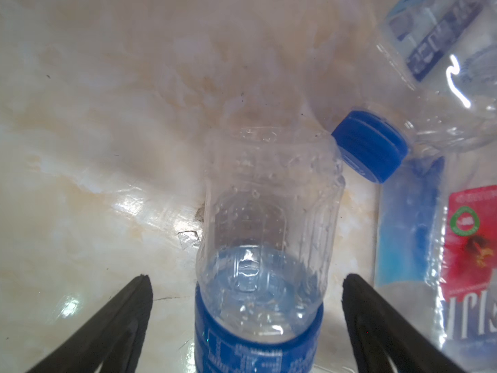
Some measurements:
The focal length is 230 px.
If a marble started at the red flower at (479, 248) and rolled straight toward the right edge of the photo, would it cross the photo's centre line? no
Would the blue label at (258, 354) have a smaller row number than the red flower at (479, 248) in an image array where row 0 is the top? no
Someone faces the lens and wants the blue label at (258, 354). Starting from the red flower at (479, 248), which way should they reach, their right or left? right
